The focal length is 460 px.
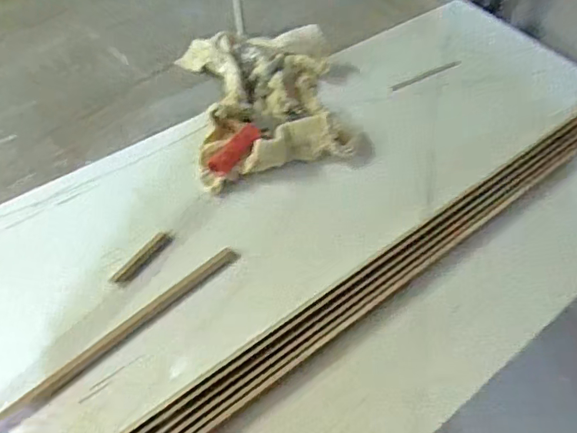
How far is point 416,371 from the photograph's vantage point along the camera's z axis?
55.8cm

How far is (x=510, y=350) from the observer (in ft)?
1.92

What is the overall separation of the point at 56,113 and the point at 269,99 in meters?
0.37

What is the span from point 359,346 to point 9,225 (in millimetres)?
506

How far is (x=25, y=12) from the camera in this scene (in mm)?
928

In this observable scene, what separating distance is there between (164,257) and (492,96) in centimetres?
67.0

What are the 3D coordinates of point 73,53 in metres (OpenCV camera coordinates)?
(-0.413, -0.312, 0.878)

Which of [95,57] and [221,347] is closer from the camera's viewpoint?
[221,347]

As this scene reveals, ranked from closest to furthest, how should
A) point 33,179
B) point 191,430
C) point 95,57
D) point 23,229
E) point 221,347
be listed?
point 191,430 → point 221,347 → point 23,229 → point 33,179 → point 95,57

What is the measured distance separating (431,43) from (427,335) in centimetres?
63.2

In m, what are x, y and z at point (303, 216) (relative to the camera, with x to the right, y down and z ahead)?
(0.021, 0.000, 0.680)

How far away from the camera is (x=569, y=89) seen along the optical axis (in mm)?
894

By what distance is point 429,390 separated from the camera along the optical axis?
1.798 ft

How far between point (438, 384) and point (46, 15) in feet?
3.19

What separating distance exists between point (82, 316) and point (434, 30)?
2.794 ft

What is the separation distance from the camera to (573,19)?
1858mm

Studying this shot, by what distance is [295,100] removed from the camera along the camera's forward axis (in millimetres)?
803

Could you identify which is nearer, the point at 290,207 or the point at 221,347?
the point at 221,347

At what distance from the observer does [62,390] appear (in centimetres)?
52.4

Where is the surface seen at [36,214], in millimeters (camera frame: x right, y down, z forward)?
(-363, -3, 656)

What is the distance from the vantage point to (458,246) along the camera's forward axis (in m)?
0.67

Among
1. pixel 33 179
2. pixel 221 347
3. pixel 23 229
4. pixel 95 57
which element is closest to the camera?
pixel 221 347

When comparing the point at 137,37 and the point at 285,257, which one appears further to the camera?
the point at 137,37
